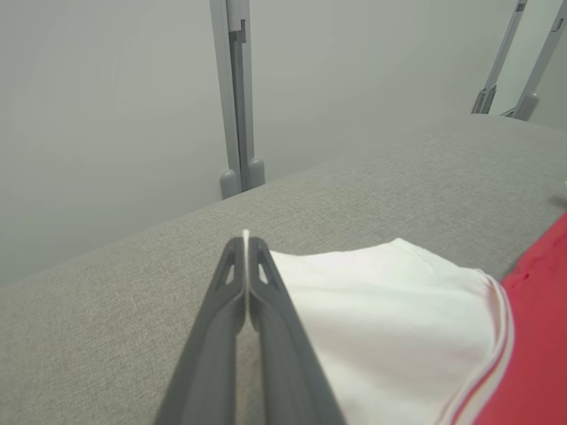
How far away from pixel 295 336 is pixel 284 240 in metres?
0.181

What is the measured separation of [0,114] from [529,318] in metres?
0.566

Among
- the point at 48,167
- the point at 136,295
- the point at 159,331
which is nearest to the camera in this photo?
the point at 159,331

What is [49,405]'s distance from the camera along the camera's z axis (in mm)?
138

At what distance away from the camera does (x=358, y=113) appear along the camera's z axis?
777 millimetres

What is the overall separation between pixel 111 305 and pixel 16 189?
33.6 centimetres

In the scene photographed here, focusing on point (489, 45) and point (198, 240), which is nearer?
point (198, 240)

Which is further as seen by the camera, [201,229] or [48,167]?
[48,167]

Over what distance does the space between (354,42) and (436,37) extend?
303mm

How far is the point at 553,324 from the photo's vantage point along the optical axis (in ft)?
0.594

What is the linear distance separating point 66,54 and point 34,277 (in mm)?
296

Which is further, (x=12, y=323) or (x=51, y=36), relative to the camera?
(x=51, y=36)

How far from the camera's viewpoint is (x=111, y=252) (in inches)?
9.95

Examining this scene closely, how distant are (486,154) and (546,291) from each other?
0.750ft

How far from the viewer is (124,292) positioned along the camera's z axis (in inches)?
8.06

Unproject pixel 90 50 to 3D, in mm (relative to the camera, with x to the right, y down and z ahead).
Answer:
(-258, -220, 365)

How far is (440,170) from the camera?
0.348 metres

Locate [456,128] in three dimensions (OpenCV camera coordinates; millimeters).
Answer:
(261, -127, 471)

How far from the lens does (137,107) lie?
436 millimetres

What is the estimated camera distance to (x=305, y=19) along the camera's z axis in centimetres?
55.4

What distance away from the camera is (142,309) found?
0.625 ft

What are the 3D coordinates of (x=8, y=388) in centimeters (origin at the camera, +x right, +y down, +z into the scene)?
(-16.2, 10.4, 14.4)

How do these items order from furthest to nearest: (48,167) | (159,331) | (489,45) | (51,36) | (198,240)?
(489,45) → (48,167) → (51,36) → (198,240) → (159,331)
